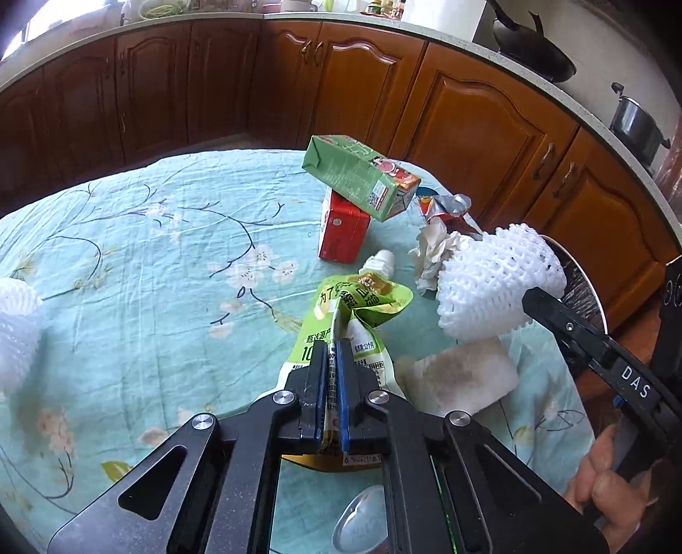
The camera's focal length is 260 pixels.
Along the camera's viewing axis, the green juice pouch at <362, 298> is 6 inches out.
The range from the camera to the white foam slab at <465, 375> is 6 inches.
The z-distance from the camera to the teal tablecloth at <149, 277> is 7 inches.
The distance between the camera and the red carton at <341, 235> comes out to 8 inches.
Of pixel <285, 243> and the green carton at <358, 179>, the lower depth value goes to the green carton at <358, 179>.
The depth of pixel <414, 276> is 9 inches.
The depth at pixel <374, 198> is 7 inches.
